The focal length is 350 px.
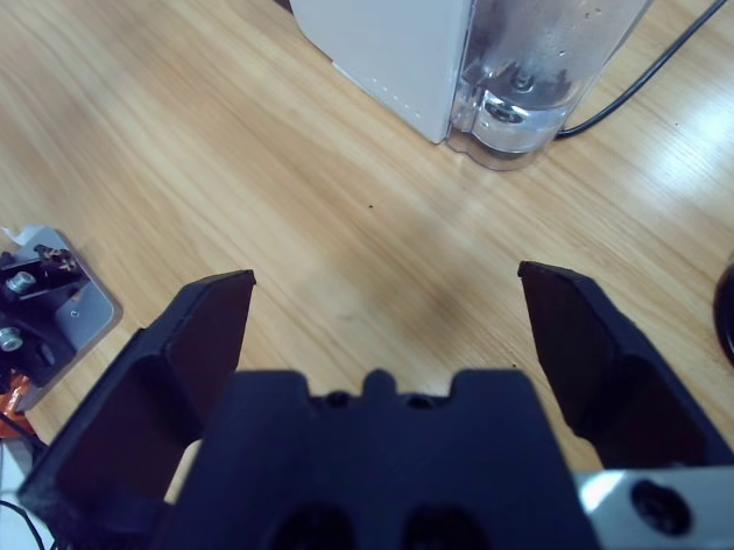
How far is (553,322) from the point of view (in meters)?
0.10

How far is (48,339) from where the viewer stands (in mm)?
256

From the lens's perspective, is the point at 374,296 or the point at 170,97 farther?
the point at 170,97

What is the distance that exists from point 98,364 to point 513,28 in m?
0.35

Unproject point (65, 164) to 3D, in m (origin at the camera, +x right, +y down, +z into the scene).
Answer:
(-0.270, -0.099, 0.317)

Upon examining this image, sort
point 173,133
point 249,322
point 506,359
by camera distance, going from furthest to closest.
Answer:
point 173,133
point 249,322
point 506,359

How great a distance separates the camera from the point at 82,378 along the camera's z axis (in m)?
0.27

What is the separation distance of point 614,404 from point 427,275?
18.8cm

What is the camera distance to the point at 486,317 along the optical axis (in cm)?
24.9

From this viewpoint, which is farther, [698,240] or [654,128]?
[654,128]

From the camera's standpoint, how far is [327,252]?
273mm

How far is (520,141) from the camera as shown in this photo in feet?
0.80

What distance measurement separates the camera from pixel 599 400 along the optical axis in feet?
0.25

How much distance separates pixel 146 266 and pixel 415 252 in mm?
216

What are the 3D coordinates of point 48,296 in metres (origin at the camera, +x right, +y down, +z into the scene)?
(-0.236, 0.016, 0.258)

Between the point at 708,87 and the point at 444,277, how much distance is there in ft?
0.93

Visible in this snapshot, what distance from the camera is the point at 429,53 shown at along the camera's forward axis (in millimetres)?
214
